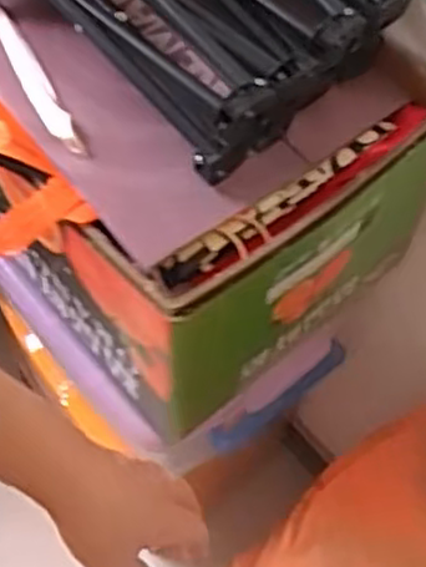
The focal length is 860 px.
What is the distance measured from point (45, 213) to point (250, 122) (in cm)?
15.9

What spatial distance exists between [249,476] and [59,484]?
918 millimetres

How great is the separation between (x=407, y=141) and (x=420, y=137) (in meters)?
0.012

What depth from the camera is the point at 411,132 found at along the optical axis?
662 mm

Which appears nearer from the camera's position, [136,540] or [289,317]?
[136,540]

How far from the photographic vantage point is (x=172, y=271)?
2.034 feet

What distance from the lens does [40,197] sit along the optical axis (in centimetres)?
60.5

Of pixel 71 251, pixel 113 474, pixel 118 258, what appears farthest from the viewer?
pixel 71 251

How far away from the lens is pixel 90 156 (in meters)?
0.622

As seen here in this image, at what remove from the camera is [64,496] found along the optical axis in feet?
1.610

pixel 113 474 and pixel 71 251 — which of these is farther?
pixel 71 251

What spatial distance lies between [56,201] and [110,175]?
0.151ft

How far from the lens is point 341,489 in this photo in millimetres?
824

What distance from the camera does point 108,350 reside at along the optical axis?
74.7cm

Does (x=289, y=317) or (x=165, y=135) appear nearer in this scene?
(x=165, y=135)

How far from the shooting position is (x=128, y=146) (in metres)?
0.654

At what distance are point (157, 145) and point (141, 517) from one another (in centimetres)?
26.0

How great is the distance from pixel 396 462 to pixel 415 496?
30 mm

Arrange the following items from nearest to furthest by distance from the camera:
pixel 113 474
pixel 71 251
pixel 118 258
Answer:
pixel 113 474 → pixel 118 258 → pixel 71 251

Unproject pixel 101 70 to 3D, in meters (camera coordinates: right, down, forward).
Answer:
(-0.091, -0.175, 0.687)

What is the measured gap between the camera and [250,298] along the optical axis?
25.47 inches

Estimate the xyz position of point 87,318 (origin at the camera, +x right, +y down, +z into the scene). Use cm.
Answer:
(-10.9, 2.9, 74.9)

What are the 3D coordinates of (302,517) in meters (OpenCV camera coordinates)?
(0.075, 0.203, 0.827)
